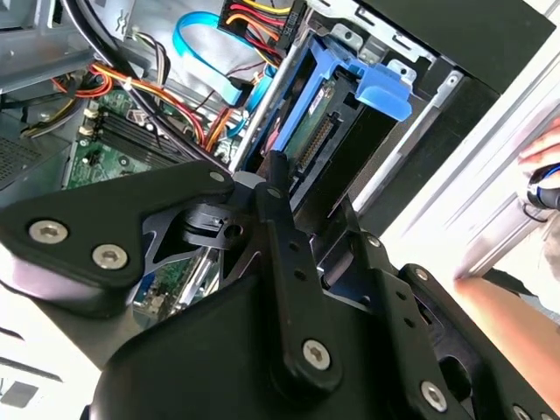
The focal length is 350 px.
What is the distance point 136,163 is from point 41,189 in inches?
3.84

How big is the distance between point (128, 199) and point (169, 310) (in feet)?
1.193

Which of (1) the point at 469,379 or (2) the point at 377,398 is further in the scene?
(1) the point at 469,379

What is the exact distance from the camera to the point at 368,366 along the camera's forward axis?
7.6 centimetres

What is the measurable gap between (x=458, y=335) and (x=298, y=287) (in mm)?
54

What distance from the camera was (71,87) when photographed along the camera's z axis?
29.9cm

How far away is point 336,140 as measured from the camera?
0.130 metres

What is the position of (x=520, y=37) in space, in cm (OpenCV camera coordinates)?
(11.3, -8.0, 16.0)

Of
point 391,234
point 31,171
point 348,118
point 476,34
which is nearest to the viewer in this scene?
point 348,118

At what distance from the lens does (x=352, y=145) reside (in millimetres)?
129

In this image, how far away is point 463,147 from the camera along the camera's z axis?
14.70 inches

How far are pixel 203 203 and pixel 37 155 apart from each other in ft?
1.046

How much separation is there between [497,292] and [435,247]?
92 millimetres

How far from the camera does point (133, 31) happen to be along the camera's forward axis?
11.34 inches

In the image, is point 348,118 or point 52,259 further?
point 348,118

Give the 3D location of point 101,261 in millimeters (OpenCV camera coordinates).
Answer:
(-34, 10, 65)

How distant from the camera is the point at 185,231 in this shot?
106mm

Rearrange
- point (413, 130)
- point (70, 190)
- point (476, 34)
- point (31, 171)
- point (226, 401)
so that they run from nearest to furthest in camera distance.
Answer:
point (226, 401) → point (70, 190) → point (476, 34) → point (413, 130) → point (31, 171)

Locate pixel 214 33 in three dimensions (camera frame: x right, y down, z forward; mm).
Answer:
(-60, -163, 321)

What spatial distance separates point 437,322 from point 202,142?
24.3 cm

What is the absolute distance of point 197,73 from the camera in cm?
17.0

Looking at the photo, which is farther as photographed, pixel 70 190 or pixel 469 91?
pixel 469 91

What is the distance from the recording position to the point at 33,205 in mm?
70
